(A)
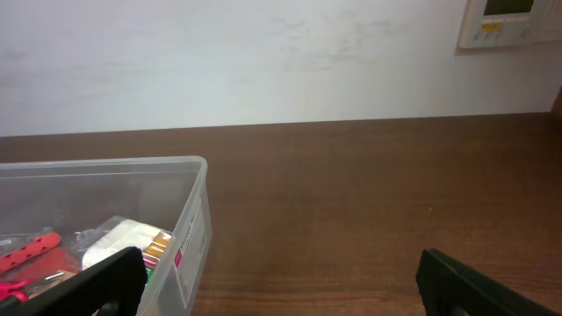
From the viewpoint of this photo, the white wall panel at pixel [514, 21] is 0.516 m away.
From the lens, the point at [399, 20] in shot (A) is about 0.529 m away.
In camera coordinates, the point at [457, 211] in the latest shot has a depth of 0.357 m.
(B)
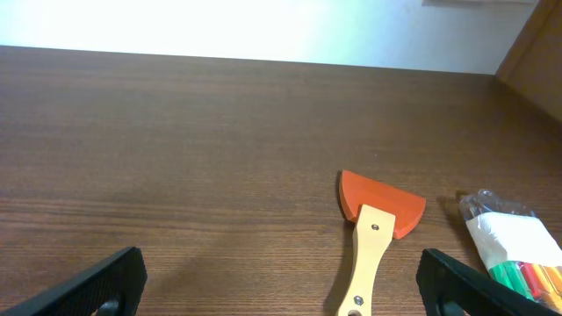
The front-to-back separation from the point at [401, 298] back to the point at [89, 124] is 0.143 m.
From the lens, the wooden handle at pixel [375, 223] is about 0.276 m away.
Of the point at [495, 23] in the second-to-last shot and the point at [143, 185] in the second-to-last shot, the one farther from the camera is the point at [495, 23] in the second-to-last shot.
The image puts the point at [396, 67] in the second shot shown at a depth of 0.631 m.
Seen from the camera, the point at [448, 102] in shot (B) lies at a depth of 0.529 m.
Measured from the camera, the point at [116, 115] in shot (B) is 0.404 m away.
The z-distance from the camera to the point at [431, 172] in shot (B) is 0.368 m.
